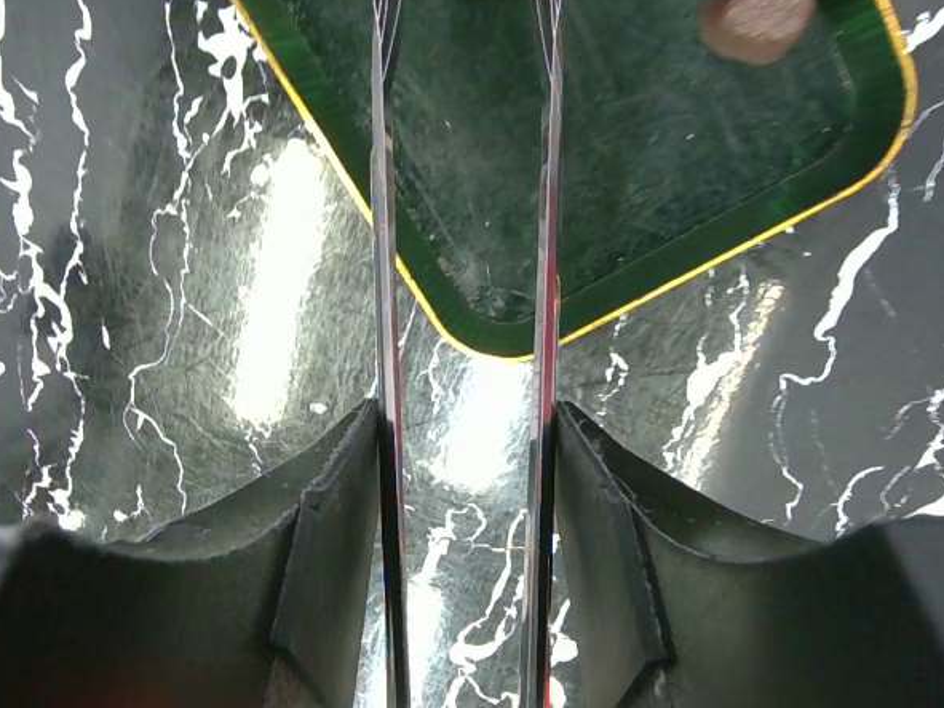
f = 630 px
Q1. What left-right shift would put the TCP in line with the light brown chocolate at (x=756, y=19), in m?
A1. 0.095 to the right

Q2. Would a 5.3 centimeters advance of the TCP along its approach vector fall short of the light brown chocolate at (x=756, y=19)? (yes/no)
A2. Yes.

